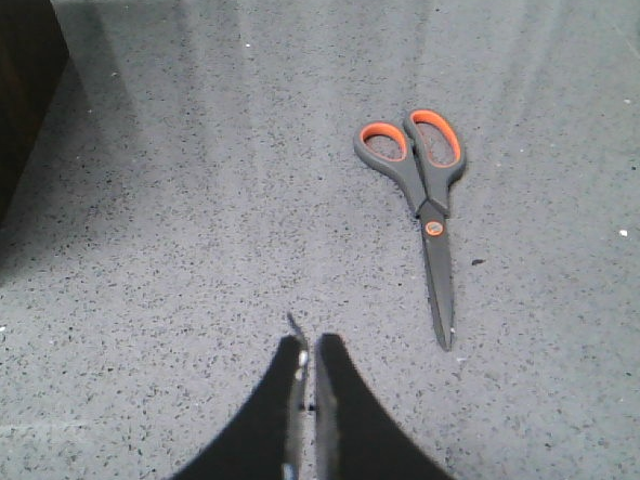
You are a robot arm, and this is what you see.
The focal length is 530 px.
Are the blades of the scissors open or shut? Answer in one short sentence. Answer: The blades are shut.
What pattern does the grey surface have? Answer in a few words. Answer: Small dark speckles
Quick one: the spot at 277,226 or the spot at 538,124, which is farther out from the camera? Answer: the spot at 538,124
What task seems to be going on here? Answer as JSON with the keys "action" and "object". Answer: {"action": "pick up", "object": "scissors"}
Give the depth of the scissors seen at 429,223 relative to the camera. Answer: 13.4in
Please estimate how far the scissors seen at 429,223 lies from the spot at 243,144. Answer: 6.1in
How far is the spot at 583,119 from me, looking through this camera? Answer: 16.5in
